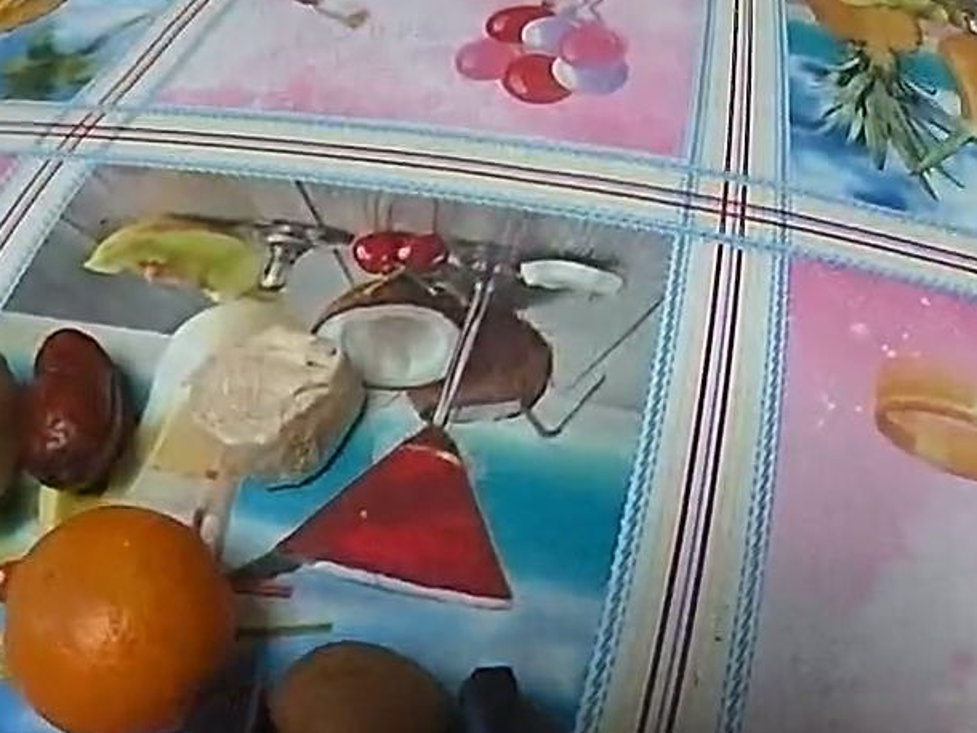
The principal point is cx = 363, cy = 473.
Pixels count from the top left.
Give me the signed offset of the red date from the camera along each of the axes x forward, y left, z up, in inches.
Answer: 5.9, 1.7, 0.3
